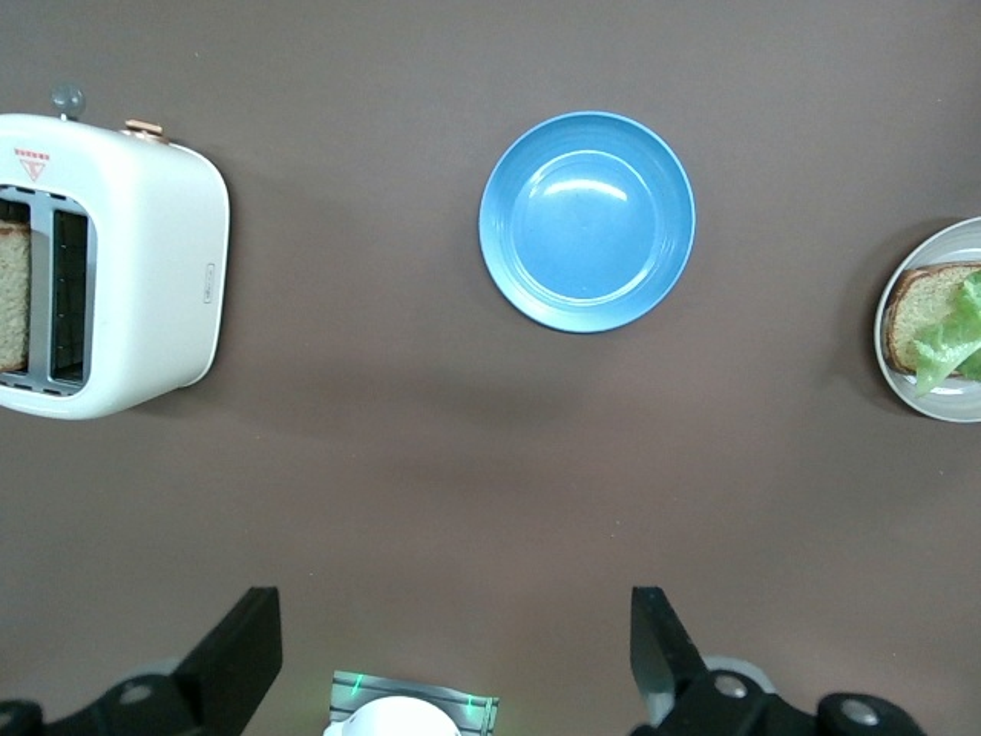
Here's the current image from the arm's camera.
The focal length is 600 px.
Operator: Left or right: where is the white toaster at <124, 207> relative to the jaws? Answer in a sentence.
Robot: To line up with the white toaster at <124, 207>, the gripper must shift left.
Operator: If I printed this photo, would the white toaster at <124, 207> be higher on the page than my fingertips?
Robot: Yes.
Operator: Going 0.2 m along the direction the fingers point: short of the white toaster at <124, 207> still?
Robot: yes
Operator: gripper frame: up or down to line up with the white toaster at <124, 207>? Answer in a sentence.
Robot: To aim directly at the white toaster at <124, 207>, the end effector must shift, in its own frame, up.
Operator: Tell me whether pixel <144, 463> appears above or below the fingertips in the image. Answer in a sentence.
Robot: Pixel <144, 463> appears above the fingertips in the image.
